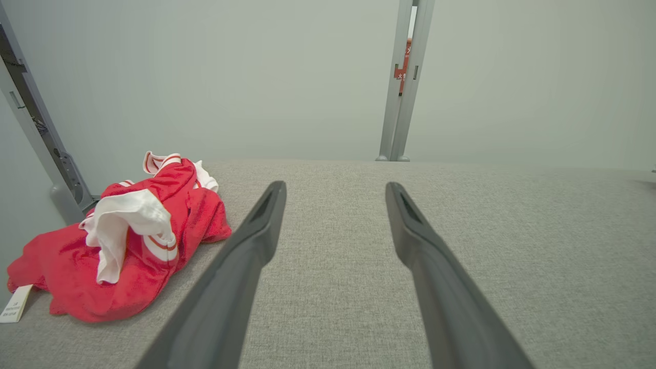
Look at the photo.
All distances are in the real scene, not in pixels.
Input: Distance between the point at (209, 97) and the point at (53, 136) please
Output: around 50.7 cm
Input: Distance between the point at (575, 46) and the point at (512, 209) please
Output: around 62.6 cm
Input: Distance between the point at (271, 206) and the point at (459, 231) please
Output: around 26.2 cm
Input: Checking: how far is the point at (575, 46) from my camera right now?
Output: around 61.3 cm
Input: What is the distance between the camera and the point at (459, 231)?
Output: around 28.2 cm
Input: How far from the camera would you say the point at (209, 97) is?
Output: around 66.6 cm
